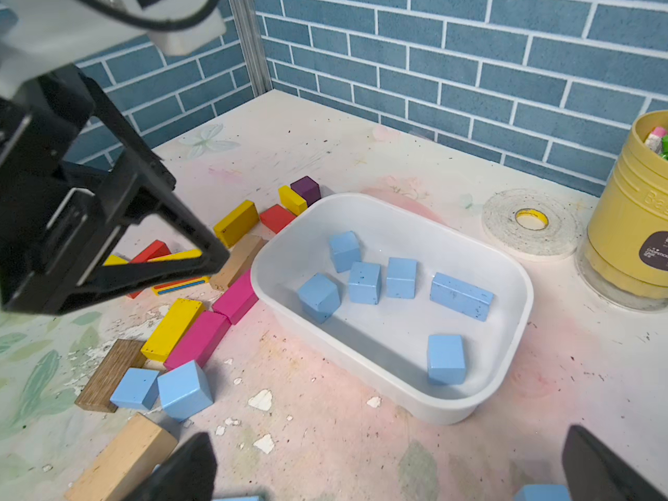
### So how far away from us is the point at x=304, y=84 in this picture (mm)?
approximately 761mm

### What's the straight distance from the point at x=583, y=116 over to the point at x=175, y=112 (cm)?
approximately 71.8cm

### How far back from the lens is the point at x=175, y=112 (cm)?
approximately 73.5cm

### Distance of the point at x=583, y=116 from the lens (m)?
approximately 0.433m

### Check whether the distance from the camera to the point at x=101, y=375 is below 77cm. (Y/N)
Y

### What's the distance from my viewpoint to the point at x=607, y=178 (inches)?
approximately 17.7in

